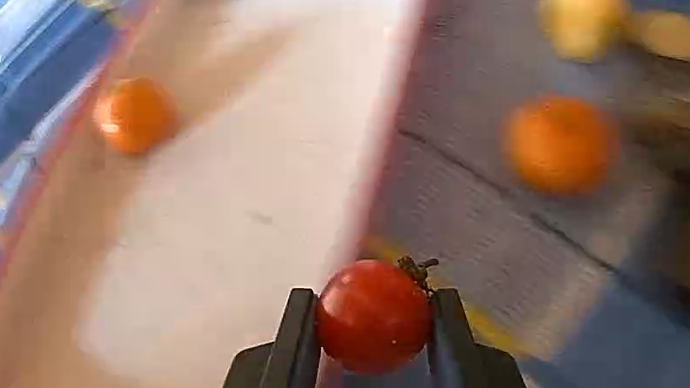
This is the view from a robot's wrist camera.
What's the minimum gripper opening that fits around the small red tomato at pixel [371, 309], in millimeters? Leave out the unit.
25
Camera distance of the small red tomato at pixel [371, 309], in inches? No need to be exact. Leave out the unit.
4
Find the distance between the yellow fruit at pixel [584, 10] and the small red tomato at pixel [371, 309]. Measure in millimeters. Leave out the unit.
187
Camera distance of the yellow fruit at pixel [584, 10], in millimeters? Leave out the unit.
230
